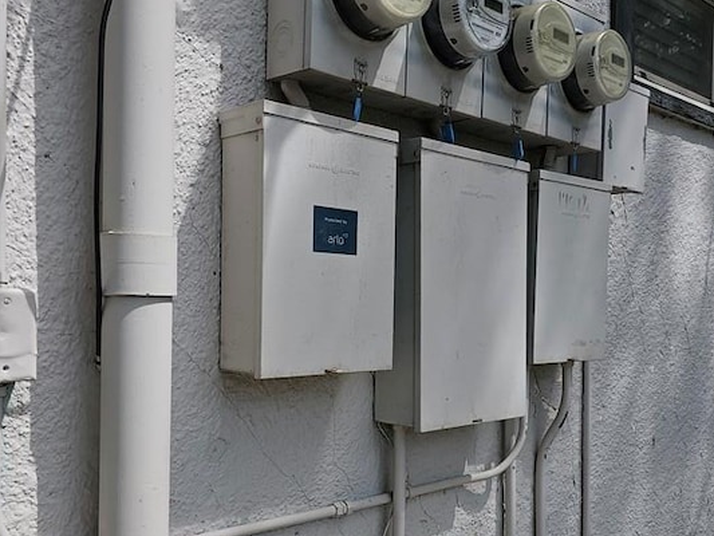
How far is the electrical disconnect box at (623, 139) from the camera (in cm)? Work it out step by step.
Edge pixels: (631, 84), (625, 192)
True size ≈ 32.0 cm
Apparent size = √((631 − 625)² + (192 − 84)²) = 108 px
Focal length ≈ 810 px
Distance = focal length × true size ÷ apparent size = 810 × 32.0 ÷ 108 = 240.0 cm
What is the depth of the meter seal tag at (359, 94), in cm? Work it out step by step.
Edge pixels: (361, 61), (357, 122)
True size ≈ 12.1 cm
Apparent size = √((361 − 357)² + (122 − 61)²) = 61 px
Distance = focal length × true size ÷ apparent size = 810 × 12.1 ÷ 61 = 160.7 cm
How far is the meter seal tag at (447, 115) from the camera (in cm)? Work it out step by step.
Edge pixels: (443, 86), (448, 143)
True size ≈ 12.8 cm
Apparent size = √((448 − 443)² + (143 − 86)²) = 57 px
Distance = focal length × true size ÷ apparent size = 810 × 12.8 ÷ 57 = 181.9 cm
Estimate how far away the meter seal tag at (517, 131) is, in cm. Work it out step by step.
Edge pixels: (517, 109), (519, 160)
True size ≈ 12.8 cm
Apparent size = √((519 − 517)² + (160 − 109)²) = 51 px
Distance = focal length × true size ÷ apparent size = 810 × 12.8 ÷ 51 = 203.3 cm
